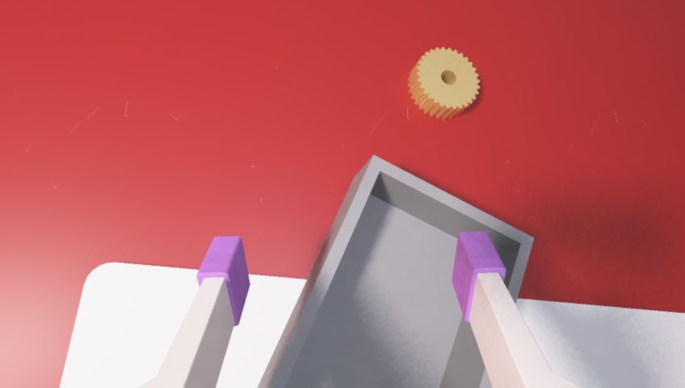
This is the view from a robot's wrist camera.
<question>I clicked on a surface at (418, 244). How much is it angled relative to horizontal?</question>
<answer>approx. 0°</answer>
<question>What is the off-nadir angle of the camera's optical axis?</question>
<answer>approx. 19°</answer>
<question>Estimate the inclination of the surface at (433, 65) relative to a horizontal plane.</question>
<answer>approx. 0°</answer>
